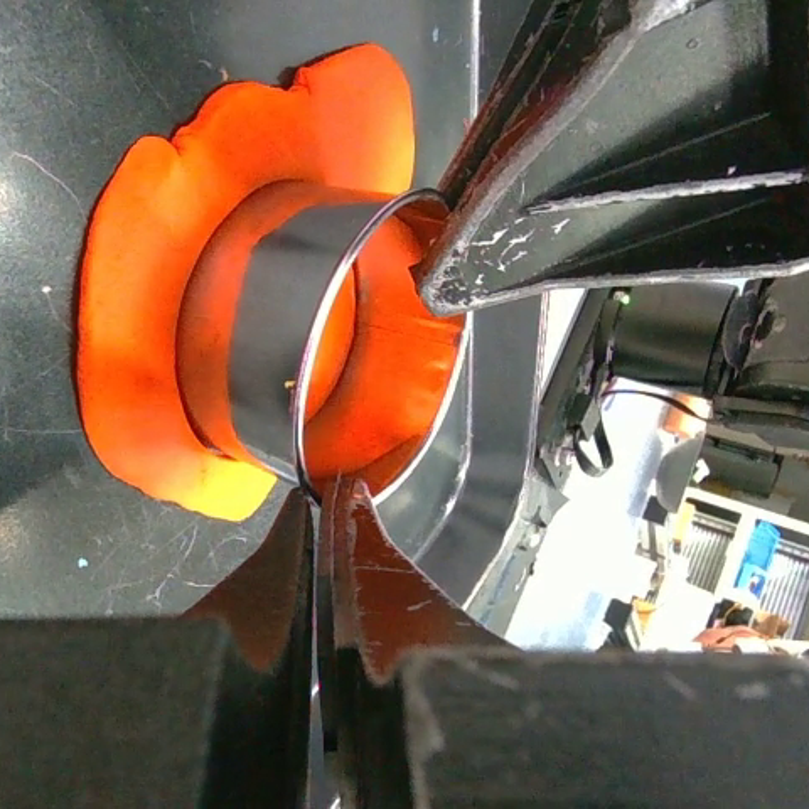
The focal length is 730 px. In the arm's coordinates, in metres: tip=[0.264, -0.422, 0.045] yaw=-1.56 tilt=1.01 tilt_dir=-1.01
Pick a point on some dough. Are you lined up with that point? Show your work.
Dough: at (140, 319)
Where the gripper would land if it went straight down: (221, 457)
Gap right in the image ≈ -0.019 m
Gap up in the image ≈ 0.037 m
Image right, in the arm's axes = (cos(yaw), sin(yaw)) = (cos(-1.56), sin(-1.56)) = (0.011, -1.000)
Image up, in the arm's axes = (-sin(yaw), cos(yaw)) = (1.000, 0.011)
Move = gap right × image right + gap up × image up = -0.019 × (0.011, -1.000) + 0.037 × (1.000, 0.011) = (0.037, 0.019) m
New position = tip + move = (0.264, -0.422) + (0.037, 0.019) = (0.301, -0.403) m
Length of the move = √(0.037² + 0.019²) = 0.042 m
Lined up (within 0.02 m)? 0.042 ≥ 0.02, so no
